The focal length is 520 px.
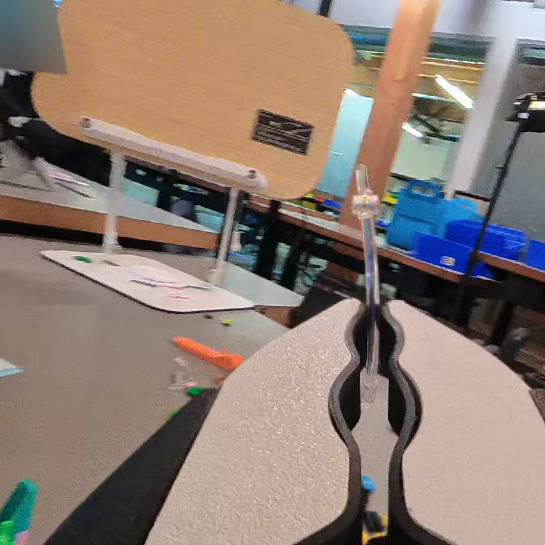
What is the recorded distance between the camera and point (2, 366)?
38.1 centimetres

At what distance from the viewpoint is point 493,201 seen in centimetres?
166.3

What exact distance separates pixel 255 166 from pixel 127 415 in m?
0.393

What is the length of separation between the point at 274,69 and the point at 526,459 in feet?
2.190

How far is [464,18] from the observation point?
4.155 meters

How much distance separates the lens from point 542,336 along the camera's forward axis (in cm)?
214.8

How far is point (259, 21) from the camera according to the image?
689mm

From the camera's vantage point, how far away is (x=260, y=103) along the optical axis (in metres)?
0.676

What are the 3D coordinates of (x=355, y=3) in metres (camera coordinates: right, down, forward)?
(0.815, -2.388, 4.934)

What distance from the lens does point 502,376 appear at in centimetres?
9.0

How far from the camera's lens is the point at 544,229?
3629 millimetres

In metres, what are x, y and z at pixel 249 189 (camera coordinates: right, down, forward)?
(-0.019, -0.097, 0.664)

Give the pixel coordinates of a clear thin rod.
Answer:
[367,249]
